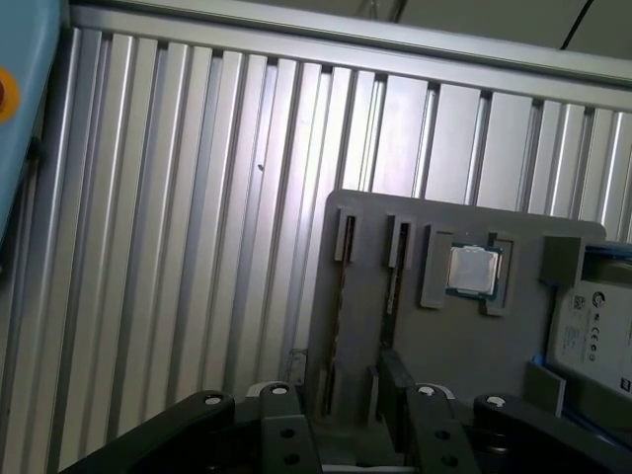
1. Find the depth of the square processor near 474,270. [inches]
10.6 inches
2. What's the depth of the holder near 474,346 in this frame? [inches]
11.0 inches
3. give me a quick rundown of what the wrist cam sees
A grey fixture plate sits on a ribbed aluminium surface, holding a square processor, two thin upright boards in slots and a silver boxy part with a printed label at the right. Black gripper fingers come in from the bottom edge. Part of a light blue object with an orange round spot shows at the top left.
4. What's the distance to the ram near 338,307 from the camera position? [inches]
10.8 inches
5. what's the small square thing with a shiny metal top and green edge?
It's a computer processor (CPU).
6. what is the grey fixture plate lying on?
the ribbed metal surface
7. how far is the ram near 338,307 from the holder near 474,346 in real life
[inches]
4.1 inches
